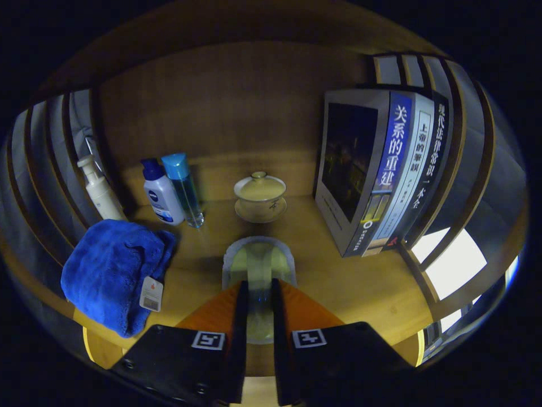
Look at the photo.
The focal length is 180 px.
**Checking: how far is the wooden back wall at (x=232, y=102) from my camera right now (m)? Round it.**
0.27 m.

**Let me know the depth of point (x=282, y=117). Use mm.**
294 mm.

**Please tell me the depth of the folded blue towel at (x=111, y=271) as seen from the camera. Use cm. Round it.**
14 cm.

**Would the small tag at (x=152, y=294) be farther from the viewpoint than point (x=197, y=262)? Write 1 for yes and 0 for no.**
0

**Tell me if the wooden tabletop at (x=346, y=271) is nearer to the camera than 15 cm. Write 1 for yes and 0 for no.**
0

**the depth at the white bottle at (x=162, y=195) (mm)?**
269 mm.

